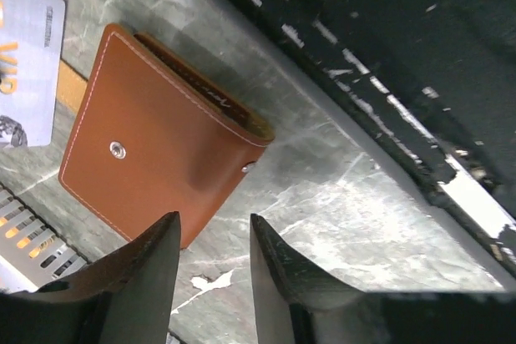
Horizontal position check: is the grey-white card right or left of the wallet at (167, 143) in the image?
Left.
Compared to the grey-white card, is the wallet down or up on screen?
Down.
